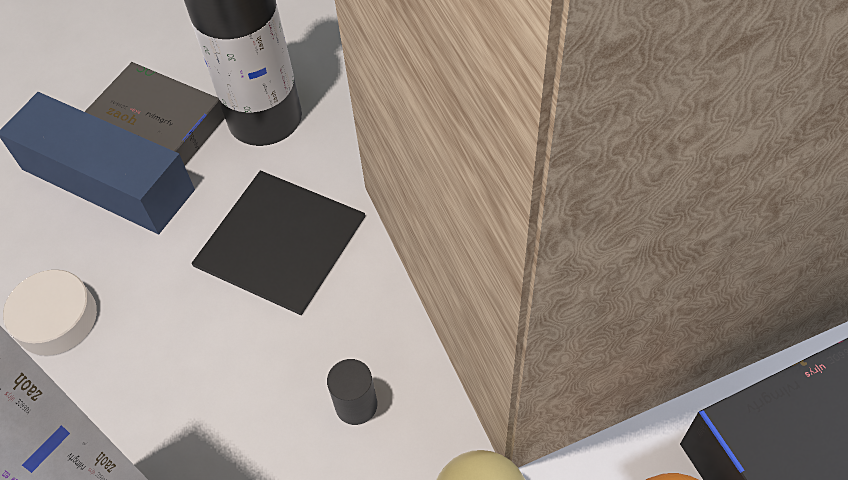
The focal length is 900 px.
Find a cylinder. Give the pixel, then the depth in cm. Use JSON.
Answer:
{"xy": [49, 312], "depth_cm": 60.8}

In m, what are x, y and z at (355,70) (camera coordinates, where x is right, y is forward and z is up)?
(-0.041, 0.541, 0.102)

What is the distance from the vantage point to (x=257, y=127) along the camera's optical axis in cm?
68.6

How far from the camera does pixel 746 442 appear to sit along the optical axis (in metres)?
0.505

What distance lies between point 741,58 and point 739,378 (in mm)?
344

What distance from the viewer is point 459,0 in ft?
1.012

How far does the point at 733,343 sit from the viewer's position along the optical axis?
536 mm

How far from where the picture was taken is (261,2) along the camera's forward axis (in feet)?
1.963

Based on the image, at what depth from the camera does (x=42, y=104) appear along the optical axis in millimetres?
677

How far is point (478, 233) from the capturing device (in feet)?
1.318

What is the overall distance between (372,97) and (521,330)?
0.613 ft

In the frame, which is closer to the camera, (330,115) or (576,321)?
(576,321)

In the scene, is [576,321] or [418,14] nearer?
[418,14]

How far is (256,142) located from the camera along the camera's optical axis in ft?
2.301

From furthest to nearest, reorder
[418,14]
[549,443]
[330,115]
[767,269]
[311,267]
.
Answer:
1. [330,115]
2. [311,267]
3. [549,443]
4. [767,269]
5. [418,14]

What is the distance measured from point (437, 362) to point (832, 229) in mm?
260

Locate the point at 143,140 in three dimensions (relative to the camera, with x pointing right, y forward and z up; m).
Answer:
(-0.204, 0.655, 0.072)

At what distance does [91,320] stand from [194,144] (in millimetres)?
158

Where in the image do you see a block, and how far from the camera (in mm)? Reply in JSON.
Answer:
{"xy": [98, 161], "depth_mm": 646}
